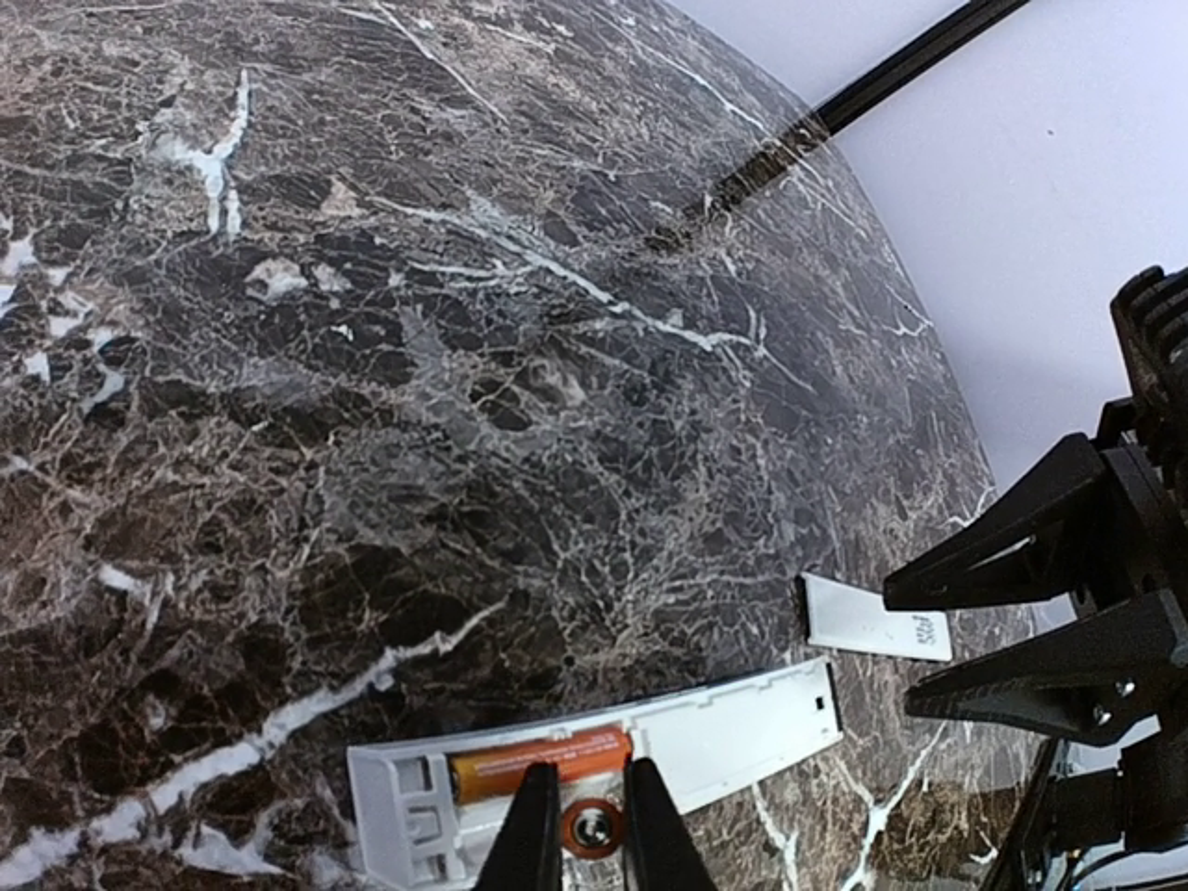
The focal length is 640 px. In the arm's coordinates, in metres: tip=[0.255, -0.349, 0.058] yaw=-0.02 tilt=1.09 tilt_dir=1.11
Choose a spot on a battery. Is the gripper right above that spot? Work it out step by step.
Battery: at (492, 771)
Spot straight below the gripper: (509, 783)
Error right in the picture ≈ -0.004 m
Error up in the picture ≈ 0.002 m
Picture right, in the arm's axes = (cos(yaw), sin(yaw)) = (cos(-0.02), sin(-0.02)) = (1.000, -0.020)
Picture up, in the arm's axes = (-sin(yaw), cos(yaw)) = (0.020, 1.000)
Move = error right × picture right + error up × picture up = -0.004 × (1.000, -0.020) + 0.002 × (0.020, 1.000) = (-0.004, 0.002) m
Target = tip + move = (0.255, -0.349) + (-0.004, 0.002) = (0.251, -0.347) m
Length of the move = √((-0.004)² + 0.002²) = 0.004 m
Lined up (within 0.02 m)? 0.004 < 0.02, so yes
